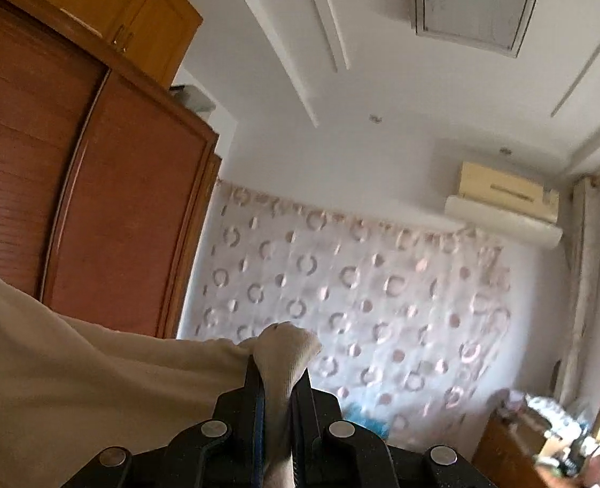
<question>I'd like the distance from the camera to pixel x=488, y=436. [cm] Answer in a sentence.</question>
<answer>Pixel x=488, y=436 lies at roughly 167 centimetres from the camera.</answer>
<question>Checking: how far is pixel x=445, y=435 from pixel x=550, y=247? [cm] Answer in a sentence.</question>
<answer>A straight line from pixel x=445, y=435 to pixel x=550, y=247 would be 150 centimetres long.</answer>
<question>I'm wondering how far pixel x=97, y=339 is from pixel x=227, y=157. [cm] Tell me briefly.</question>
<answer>Straight-line distance, pixel x=227, y=157 to pixel x=97, y=339: 261 centimetres.</answer>
